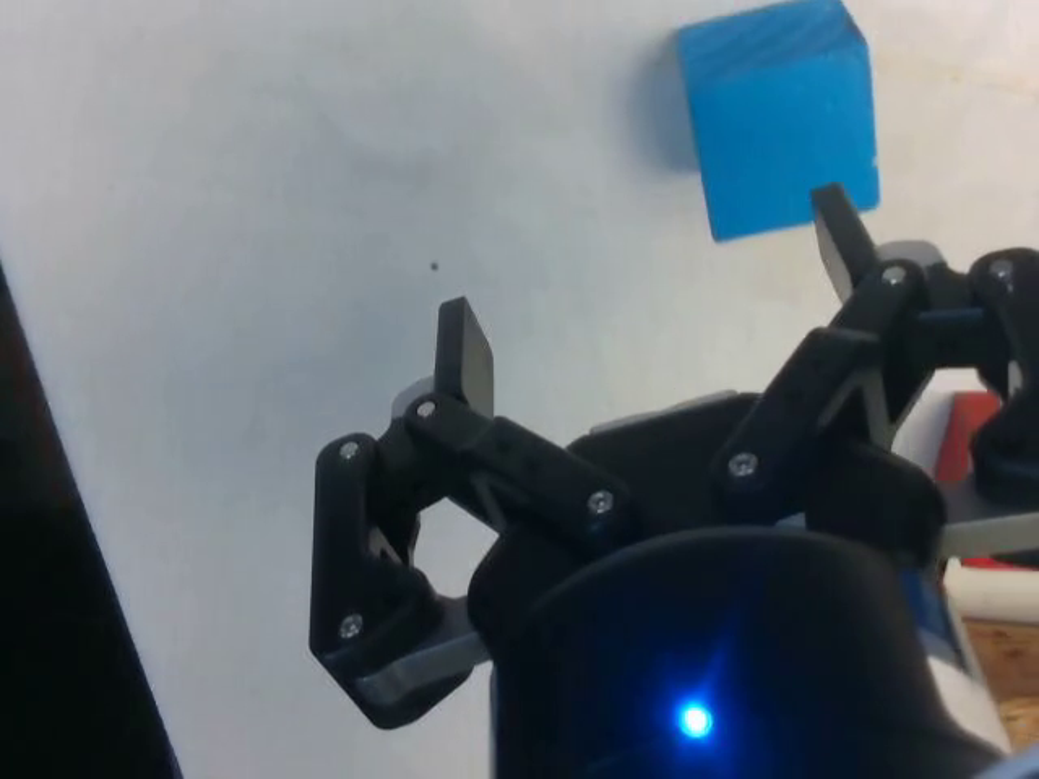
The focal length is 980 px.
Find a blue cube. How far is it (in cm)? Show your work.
Location: (776, 73)
Edges: (693, 132), (870, 99)
Size in pixels = √((870 − 693)² + (132 − 99)²) = 180 px
True size ≈ 4.7 cm
Depth = focal length × true size / size in pixels = 980 × 4.7 / 180 = 25.6 cm
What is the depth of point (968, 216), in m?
0.340
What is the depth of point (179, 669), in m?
0.539
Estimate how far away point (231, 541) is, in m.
0.472
